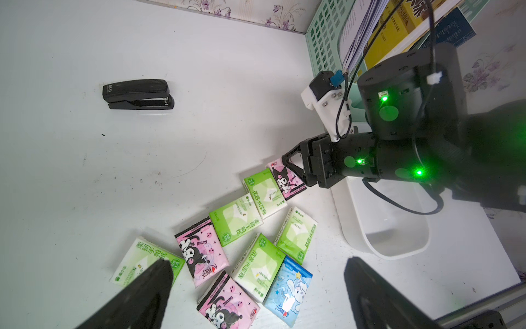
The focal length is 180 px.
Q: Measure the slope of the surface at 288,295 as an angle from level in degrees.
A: 1
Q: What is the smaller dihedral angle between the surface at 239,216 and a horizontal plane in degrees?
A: 0
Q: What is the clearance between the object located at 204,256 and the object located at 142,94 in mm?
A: 207
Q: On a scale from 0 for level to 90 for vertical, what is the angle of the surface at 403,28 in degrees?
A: 82
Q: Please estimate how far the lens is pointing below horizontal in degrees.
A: 63
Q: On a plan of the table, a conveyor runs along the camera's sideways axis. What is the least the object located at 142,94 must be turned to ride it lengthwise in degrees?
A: 13
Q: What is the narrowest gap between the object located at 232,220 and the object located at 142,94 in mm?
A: 201
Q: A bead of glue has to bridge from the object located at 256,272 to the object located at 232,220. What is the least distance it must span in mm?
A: 12
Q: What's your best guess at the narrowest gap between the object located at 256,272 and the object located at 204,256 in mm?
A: 11
